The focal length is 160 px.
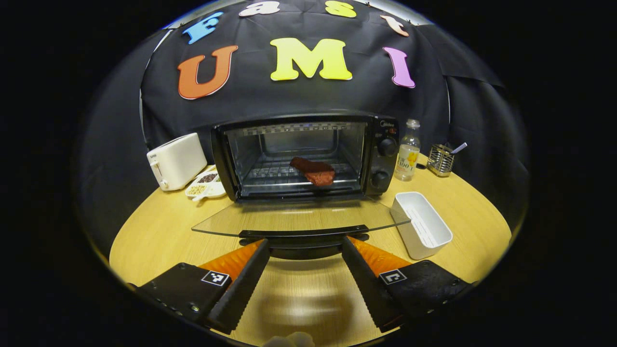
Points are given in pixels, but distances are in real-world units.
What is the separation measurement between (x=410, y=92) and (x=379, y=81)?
7.77 inches

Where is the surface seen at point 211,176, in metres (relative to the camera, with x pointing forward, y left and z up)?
(0.413, 0.295, 0.000)

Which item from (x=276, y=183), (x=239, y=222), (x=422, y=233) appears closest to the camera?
(x=422, y=233)

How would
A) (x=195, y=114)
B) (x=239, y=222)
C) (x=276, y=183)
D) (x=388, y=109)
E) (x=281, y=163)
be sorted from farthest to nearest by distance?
(x=388, y=109), (x=195, y=114), (x=281, y=163), (x=276, y=183), (x=239, y=222)

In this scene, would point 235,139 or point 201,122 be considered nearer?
point 235,139

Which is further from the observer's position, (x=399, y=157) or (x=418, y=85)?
(x=418, y=85)

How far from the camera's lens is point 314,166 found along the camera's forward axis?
314 mm

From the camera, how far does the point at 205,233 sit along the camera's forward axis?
0.232 meters

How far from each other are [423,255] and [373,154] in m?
0.204

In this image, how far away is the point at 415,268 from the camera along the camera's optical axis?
0.199ft

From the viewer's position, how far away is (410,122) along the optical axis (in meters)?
0.301

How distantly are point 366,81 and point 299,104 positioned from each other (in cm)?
32.6

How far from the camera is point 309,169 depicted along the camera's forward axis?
0.305 metres

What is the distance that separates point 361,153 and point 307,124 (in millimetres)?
116

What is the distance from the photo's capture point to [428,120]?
1.978 ft

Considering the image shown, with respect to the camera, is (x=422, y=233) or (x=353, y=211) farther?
(x=353, y=211)

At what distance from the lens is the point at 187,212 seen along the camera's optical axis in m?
0.284

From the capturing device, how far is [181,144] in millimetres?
366

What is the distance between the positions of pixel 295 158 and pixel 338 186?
12.3 cm

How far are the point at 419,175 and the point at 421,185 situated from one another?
7.2 cm

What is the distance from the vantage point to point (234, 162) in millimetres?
276

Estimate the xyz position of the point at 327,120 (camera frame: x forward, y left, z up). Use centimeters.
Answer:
(22.0, -3.2, 9.7)

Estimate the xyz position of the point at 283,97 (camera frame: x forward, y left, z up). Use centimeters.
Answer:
(51.6, 8.7, 34.5)
